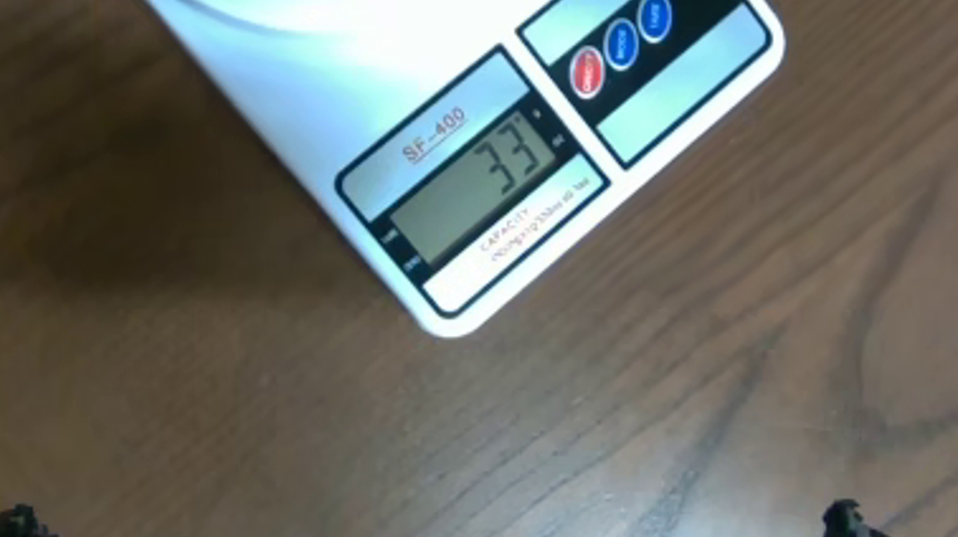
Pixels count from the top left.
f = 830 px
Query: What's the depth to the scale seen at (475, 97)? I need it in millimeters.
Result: 252
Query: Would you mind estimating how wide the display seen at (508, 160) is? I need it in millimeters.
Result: 20
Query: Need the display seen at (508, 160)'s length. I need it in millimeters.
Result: 51
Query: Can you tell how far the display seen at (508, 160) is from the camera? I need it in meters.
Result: 0.253
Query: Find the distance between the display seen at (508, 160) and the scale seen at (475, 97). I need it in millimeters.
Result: 22
